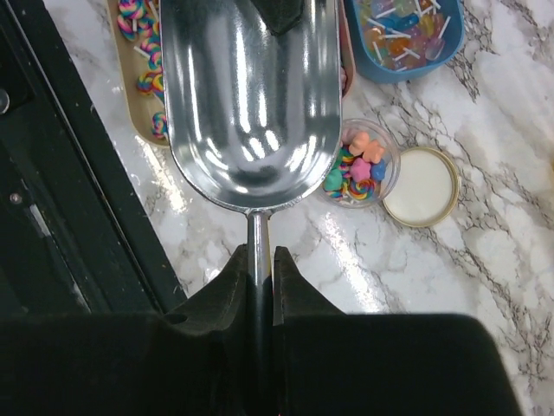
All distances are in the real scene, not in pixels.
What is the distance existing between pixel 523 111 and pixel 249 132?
1.295 feet

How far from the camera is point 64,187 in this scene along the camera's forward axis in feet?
1.179

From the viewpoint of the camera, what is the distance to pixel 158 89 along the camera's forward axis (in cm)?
33.6

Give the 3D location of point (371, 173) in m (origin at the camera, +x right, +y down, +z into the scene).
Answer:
(0.093, -0.036, 0.342)

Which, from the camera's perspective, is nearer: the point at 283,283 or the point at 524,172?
the point at 283,283

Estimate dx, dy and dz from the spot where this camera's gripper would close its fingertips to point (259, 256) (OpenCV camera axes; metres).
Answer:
(-0.001, -0.004, -0.036)

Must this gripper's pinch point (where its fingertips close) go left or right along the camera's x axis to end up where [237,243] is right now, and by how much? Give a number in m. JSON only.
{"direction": "left", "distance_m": 0.039}

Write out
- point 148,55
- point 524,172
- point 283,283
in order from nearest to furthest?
1. point 283,283
2. point 148,55
3. point 524,172

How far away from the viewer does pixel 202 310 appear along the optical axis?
0.081 metres

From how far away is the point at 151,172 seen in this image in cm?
36.2

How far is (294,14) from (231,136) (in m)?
0.042

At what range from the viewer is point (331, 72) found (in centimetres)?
11.0

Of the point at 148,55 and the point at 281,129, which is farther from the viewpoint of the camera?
the point at 148,55

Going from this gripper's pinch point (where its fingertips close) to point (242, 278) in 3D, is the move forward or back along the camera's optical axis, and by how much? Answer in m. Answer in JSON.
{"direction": "back", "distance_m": 0.044}

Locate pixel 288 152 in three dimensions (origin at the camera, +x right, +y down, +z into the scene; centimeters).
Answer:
(0.3, -1.9, 11.1)

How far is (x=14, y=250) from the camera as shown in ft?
1.168

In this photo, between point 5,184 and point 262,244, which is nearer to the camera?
point 262,244

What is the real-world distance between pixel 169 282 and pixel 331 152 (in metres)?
0.306

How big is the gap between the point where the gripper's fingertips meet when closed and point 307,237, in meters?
0.225

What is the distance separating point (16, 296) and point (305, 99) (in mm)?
403

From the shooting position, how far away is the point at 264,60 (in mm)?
106

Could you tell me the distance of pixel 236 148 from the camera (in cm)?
11.0

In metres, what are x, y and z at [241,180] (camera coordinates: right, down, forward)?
(-0.012, -0.010, 0.111)

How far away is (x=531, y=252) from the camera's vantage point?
1.252 ft

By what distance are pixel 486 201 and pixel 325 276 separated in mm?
199

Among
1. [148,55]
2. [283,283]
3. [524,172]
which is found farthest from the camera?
[524,172]

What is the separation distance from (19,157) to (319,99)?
377mm
